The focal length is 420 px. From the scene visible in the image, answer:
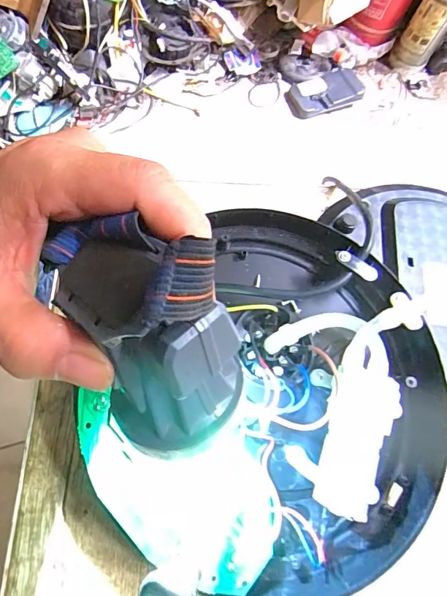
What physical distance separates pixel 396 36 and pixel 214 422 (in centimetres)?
118.5

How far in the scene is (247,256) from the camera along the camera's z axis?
31.4cm

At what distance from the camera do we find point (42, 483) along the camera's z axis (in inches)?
10.86

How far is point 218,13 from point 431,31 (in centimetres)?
50.5

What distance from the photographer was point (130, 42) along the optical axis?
35.75 inches

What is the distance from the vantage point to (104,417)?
25.0cm

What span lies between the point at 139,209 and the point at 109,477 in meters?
0.169

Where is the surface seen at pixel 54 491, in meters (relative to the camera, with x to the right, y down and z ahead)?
(-0.109, 0.120, 0.276)

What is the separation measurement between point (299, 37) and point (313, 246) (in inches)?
37.14

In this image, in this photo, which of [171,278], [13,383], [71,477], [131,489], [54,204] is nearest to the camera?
[171,278]

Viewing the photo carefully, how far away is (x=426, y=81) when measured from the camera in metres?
1.084

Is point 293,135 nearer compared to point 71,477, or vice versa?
point 71,477

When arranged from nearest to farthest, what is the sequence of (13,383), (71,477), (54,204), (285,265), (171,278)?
(171,278)
(54,204)
(71,477)
(285,265)
(13,383)

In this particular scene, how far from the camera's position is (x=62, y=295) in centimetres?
14.6

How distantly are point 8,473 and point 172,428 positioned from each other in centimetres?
66.4

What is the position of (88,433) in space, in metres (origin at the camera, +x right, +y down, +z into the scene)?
(-0.079, 0.075, 0.245)

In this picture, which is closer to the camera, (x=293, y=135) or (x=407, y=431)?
(x=407, y=431)

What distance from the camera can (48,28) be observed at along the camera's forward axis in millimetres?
875

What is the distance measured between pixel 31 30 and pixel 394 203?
929 millimetres

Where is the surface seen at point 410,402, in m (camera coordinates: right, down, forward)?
(0.114, 0.061, 0.291)

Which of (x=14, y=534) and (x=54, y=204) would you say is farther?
(x=14, y=534)

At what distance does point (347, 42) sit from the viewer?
40.84 inches

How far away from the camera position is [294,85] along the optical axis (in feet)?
3.342
